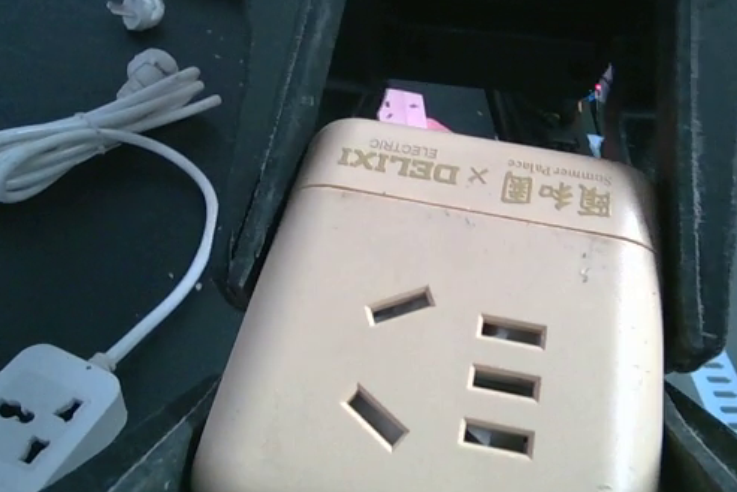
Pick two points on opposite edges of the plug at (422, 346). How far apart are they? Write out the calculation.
Actual size ≈ 5.5 cm
Edge pixels: (245, 319), (661, 383)
Apparent size = sqrt((661 - 245)^2 + (383 - 319)^2) = 421 px
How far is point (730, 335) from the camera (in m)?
0.43
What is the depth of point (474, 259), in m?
0.08
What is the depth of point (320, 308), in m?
0.08
